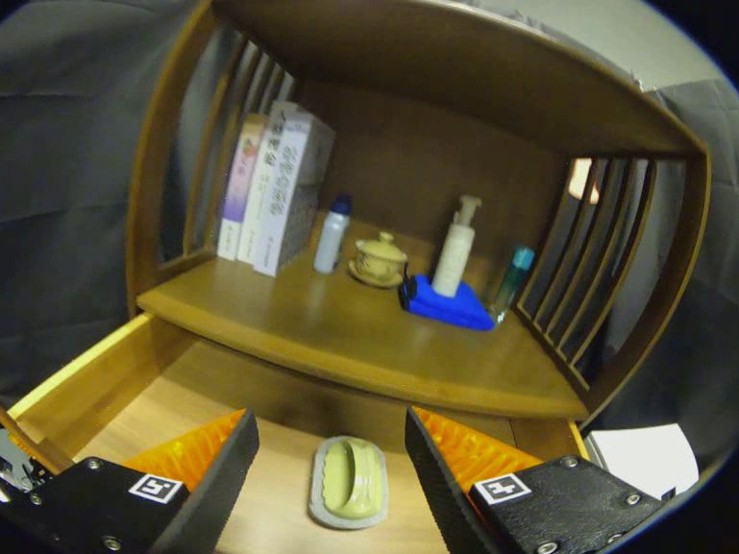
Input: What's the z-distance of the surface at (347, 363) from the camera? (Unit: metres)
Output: 0.275 metres
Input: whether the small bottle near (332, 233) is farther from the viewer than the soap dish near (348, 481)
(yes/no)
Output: yes
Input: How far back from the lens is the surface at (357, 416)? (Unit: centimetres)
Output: 34.6 centimetres
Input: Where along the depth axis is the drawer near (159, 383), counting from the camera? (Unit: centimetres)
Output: 28.4 centimetres
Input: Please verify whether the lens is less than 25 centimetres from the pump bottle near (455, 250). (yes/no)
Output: no
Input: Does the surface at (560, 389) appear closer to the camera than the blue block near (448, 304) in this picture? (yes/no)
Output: yes
